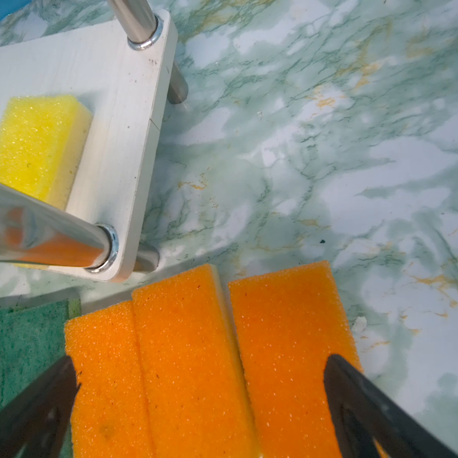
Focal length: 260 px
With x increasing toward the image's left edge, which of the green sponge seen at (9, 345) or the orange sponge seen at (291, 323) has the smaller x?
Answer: The orange sponge
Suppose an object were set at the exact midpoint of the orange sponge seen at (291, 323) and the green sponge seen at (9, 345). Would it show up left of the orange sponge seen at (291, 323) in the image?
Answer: Yes
